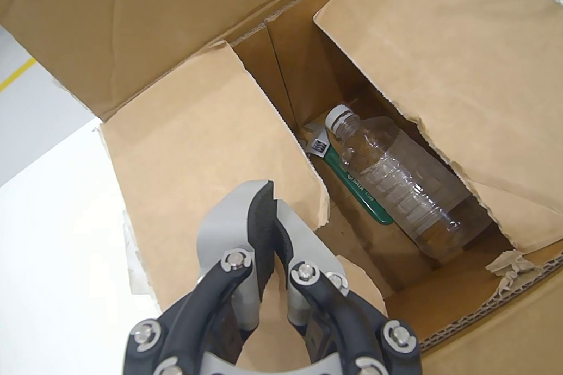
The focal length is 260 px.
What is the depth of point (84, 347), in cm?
33.0
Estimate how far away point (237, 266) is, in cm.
8.4
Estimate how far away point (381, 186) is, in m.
0.25
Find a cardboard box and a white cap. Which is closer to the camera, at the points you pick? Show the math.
Cardboard box: pixel (436, 33), depth ≈ 15.1 cm
White cap: pixel (337, 112), depth ≈ 27.9 cm
Compare the depths: 15.1 < 27.9
Answer: cardboard box
